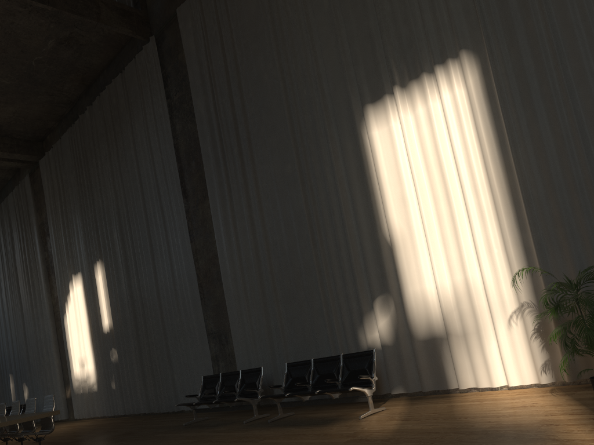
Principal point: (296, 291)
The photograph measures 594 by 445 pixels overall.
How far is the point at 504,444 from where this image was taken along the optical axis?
4068 mm

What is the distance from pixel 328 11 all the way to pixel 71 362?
42.3 ft

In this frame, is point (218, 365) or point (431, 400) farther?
point (218, 365)

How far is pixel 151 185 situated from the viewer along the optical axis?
1221 cm

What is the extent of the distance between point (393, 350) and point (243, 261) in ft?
12.2

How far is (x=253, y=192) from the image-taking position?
9712 millimetres

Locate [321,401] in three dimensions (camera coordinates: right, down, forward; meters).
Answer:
(0.35, 1.58, 7.34)

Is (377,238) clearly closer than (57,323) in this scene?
Yes

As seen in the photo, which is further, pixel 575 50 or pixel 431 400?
pixel 431 400

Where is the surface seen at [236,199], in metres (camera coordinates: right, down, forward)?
(-1.18, -1.81, 10.00)

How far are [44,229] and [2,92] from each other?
4.89 meters

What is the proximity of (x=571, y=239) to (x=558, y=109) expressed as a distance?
151cm

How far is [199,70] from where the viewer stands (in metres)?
10.6

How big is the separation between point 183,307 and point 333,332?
4.37 meters

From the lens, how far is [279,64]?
8949 millimetres

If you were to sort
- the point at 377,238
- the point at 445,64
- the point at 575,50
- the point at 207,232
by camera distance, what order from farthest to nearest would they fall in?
the point at 207,232 → the point at 377,238 → the point at 445,64 → the point at 575,50

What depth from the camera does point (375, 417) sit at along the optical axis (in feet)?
21.2

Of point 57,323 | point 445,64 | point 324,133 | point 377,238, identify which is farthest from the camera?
point 57,323

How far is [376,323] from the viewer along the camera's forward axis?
781 centimetres

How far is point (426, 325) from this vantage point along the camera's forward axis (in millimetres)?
7246

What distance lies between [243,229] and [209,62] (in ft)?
11.5

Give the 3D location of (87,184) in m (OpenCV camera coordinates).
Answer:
(-6.01, -3.06, 14.61)

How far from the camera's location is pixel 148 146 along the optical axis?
12092 millimetres
